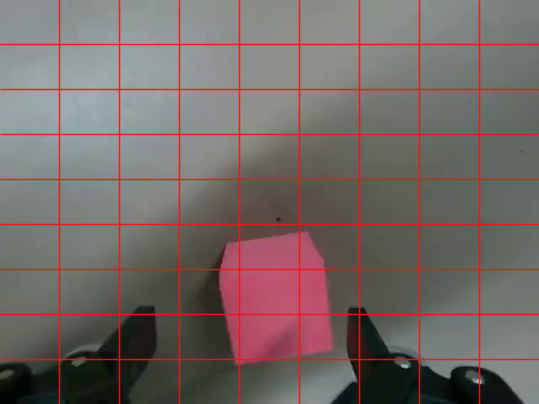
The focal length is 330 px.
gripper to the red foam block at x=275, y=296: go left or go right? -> right
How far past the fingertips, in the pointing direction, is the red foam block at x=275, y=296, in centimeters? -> 3.2 centimeters
